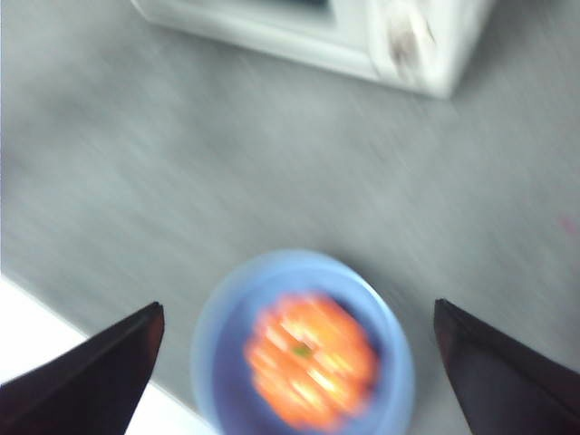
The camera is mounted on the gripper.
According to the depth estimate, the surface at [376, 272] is 0.322 metres from the camera.
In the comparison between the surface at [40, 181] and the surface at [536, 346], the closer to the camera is the surface at [536, 346].
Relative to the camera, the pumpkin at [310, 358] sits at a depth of 0.268 metres.
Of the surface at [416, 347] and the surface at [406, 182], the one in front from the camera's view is the surface at [416, 347].
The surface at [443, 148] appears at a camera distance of 0.347 metres.
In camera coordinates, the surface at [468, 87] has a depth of 0.362 metres.
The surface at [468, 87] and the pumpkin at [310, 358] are 0.268 metres apart.
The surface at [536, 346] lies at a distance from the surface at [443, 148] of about 0.166 metres.
